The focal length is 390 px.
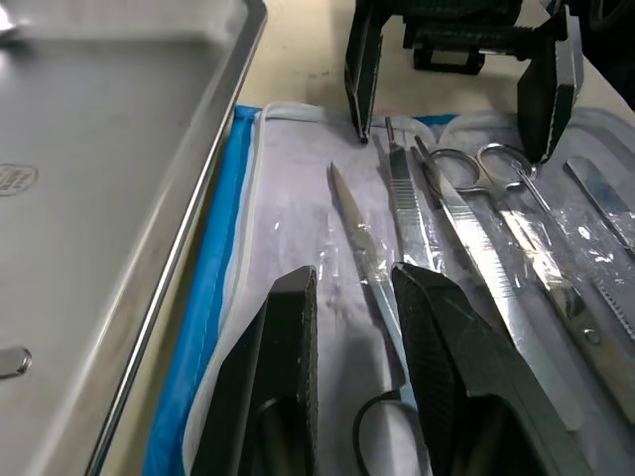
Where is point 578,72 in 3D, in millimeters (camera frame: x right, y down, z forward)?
(106, -68, 155)

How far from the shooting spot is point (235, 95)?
17.6cm

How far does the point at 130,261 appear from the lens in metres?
0.14

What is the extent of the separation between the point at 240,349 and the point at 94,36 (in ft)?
0.95

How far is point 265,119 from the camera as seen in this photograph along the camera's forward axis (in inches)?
7.00

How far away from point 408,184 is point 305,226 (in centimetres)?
4.6

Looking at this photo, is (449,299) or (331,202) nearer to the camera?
(449,299)

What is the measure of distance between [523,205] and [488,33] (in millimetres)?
99

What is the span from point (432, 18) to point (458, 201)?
104 millimetres

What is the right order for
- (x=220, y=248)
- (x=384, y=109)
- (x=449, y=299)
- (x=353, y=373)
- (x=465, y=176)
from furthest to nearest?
(x=384, y=109) → (x=465, y=176) → (x=220, y=248) → (x=353, y=373) → (x=449, y=299)

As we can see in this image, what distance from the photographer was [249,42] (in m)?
0.20

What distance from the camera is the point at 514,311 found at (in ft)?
0.39

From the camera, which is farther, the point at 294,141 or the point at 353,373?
the point at 294,141

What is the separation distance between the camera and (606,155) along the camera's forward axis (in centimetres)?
16.7

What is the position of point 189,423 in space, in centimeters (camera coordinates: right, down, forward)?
(-3.0, 4.3, 9.0)

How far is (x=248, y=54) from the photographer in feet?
0.63

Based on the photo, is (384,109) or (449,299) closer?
(449,299)

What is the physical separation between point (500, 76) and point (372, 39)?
0.09 m

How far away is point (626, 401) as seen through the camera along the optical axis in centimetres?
10.1

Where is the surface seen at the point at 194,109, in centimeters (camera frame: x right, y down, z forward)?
(-6.3, -6.7, 19.8)

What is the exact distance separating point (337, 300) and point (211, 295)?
0.04 metres

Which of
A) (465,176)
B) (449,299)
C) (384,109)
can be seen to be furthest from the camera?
(384,109)

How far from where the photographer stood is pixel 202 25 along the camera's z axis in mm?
251
